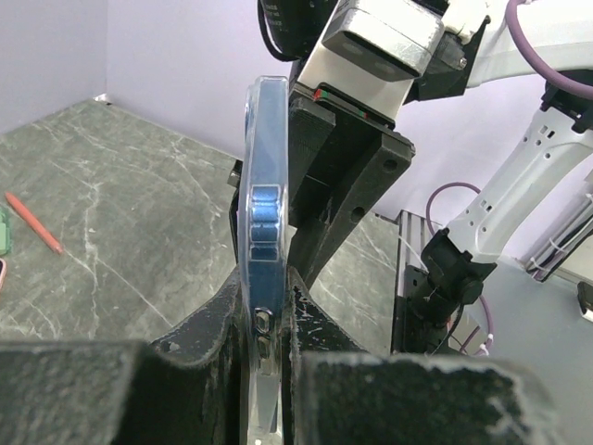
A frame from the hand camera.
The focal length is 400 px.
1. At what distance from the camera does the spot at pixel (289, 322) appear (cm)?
Roughly 9.3cm.
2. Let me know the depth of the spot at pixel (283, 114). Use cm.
It's about 10.8cm away.
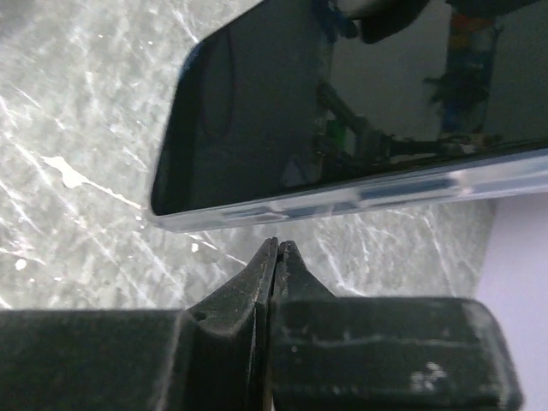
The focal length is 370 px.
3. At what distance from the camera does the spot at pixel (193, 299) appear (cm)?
Roughly 37.1cm.
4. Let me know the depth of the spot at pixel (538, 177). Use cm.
It's about 5.4cm away.
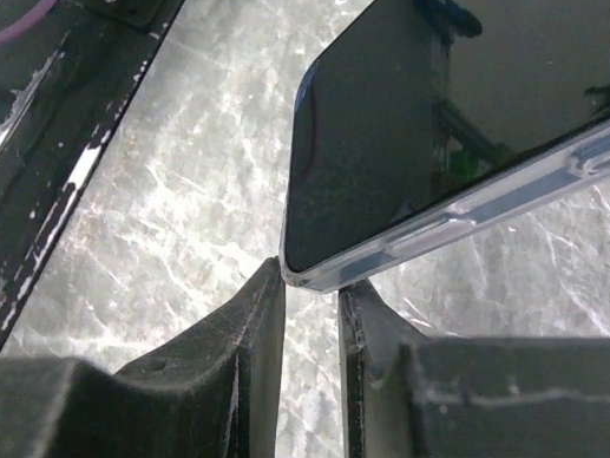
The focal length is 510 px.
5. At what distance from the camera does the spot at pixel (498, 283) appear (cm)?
Roughly 40.9cm.
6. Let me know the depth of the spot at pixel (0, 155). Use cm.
It's about 36.9cm away.
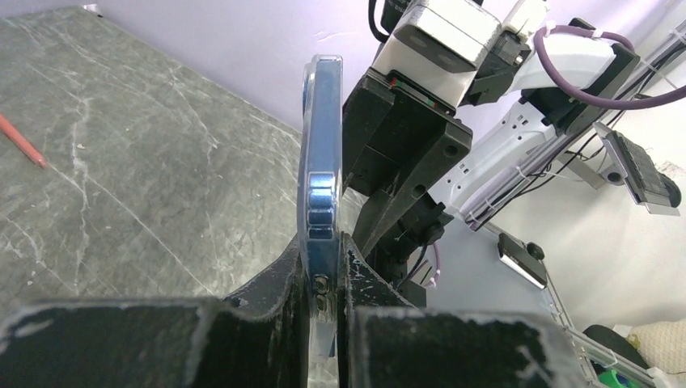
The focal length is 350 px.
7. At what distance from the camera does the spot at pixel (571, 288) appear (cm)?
Roughly 130.7cm.
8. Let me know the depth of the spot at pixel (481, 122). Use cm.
It's about 78.6cm away.
